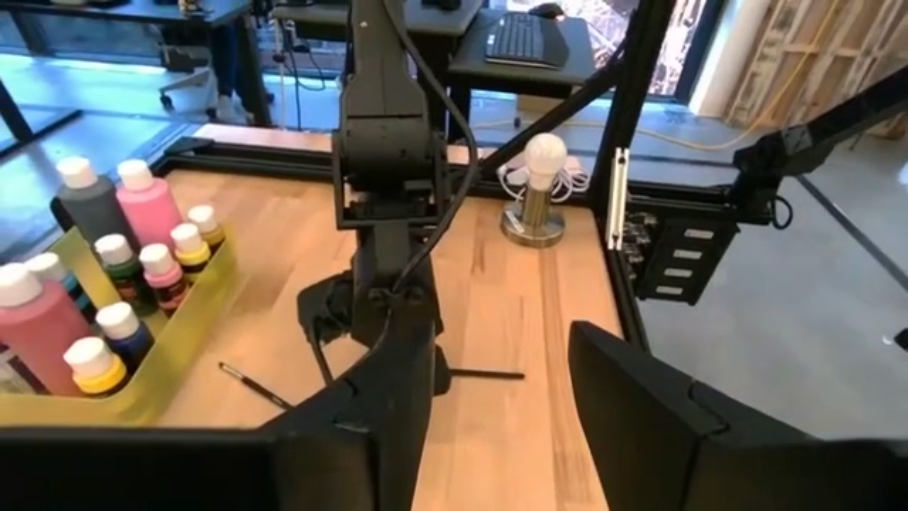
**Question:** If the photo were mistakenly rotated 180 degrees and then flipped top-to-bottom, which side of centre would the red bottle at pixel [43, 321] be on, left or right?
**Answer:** Right.

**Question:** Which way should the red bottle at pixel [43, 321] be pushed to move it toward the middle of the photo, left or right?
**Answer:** Right.

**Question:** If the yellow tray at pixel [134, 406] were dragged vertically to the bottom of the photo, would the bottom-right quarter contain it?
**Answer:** No.

